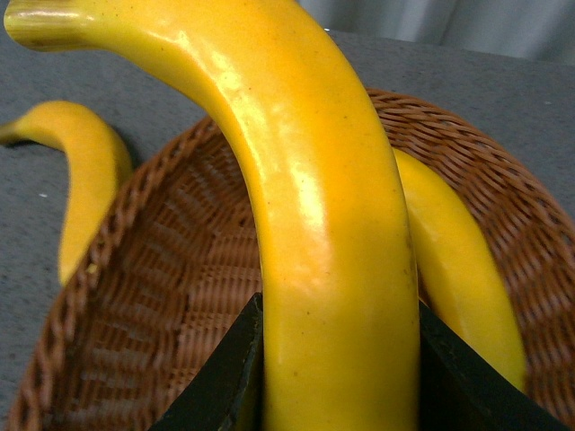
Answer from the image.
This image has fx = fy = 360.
| farther from lens, the surface at (75, 125) or the surface at (311, 174) | the surface at (75, 125) |
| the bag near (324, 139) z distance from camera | not in frame |
| the surface at (322, 244) depth value | 6.9 centimeters |
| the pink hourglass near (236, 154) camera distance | not found |
